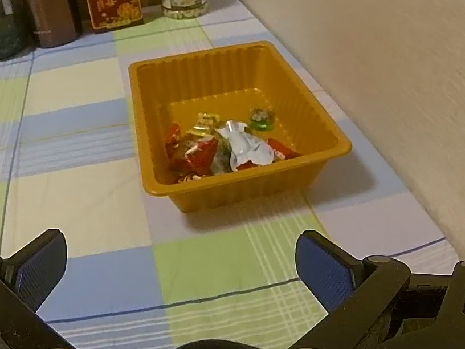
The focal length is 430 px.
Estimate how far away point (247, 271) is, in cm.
38.9
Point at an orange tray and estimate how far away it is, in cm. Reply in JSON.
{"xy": [231, 80], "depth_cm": 62.4}
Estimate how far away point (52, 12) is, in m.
0.802
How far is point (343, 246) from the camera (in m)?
0.395
